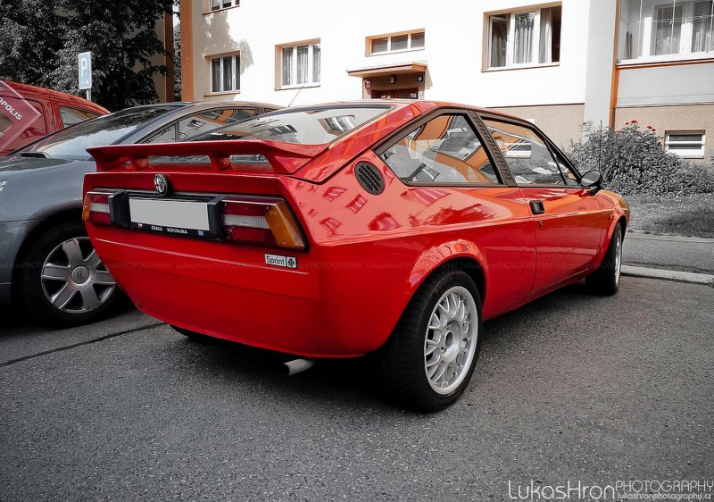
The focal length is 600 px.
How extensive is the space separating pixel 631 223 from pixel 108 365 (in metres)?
7.90

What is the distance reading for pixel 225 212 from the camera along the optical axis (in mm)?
2418

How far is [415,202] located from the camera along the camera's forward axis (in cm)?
261

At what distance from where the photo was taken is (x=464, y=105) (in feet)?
10.7

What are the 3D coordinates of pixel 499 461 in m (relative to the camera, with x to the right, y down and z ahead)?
(0.54, 0.80, 2.30)

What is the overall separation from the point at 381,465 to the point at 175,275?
123 cm

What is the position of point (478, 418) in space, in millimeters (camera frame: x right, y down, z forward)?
(540, 742, 2682)

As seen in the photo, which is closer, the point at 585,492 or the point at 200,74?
the point at 585,492

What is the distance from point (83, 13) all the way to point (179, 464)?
20.5 metres

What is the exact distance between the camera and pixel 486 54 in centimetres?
1452

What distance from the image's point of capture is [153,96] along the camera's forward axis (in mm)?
22391

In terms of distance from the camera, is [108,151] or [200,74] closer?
[108,151]

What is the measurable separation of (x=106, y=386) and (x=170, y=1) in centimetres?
2214

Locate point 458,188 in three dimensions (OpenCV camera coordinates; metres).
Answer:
(0.49, -0.30, 2.92)

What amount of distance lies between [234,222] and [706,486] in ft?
6.46

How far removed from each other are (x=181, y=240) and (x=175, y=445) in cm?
85

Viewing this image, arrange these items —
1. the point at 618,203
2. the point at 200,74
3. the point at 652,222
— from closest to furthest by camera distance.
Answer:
the point at 618,203
the point at 652,222
the point at 200,74

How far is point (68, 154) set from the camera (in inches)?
170

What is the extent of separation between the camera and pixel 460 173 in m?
3.01

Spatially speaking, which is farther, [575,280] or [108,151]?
[575,280]

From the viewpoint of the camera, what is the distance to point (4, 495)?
2078 millimetres

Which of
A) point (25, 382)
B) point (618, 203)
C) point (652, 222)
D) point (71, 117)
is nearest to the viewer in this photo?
point (25, 382)

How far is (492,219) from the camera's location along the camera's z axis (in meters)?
3.07
